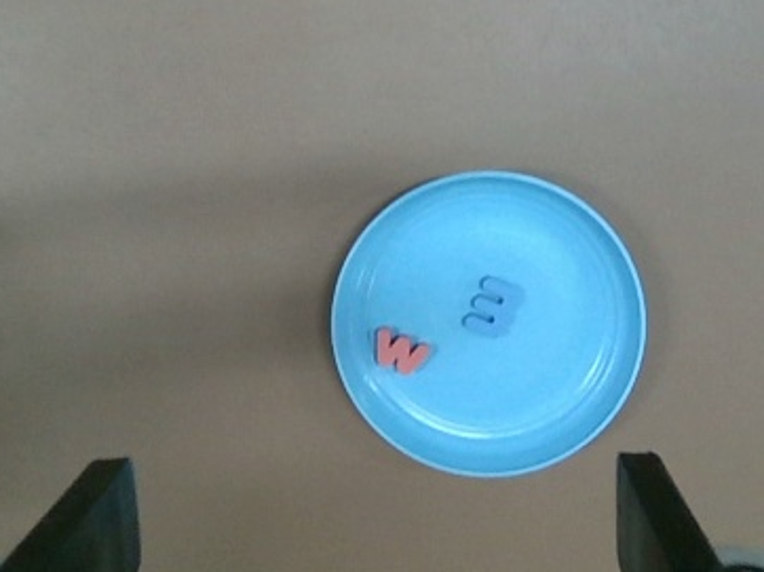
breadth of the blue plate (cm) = 19.7
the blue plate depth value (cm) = 52.9
